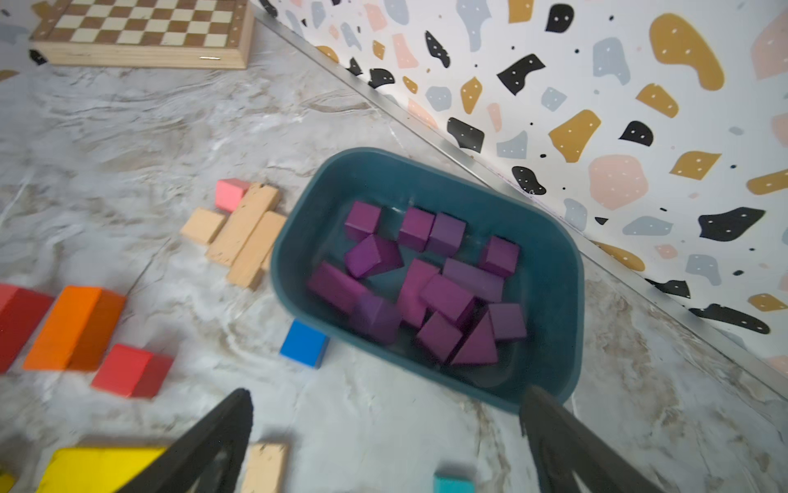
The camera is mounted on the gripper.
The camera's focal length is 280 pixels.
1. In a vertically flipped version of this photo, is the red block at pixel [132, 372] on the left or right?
Left.
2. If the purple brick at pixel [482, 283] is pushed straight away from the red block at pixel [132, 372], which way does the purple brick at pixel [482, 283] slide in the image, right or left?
Right.
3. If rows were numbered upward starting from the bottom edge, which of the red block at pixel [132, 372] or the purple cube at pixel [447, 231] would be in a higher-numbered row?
The purple cube.
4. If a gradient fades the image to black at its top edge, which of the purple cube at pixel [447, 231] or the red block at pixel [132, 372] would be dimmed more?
The purple cube.
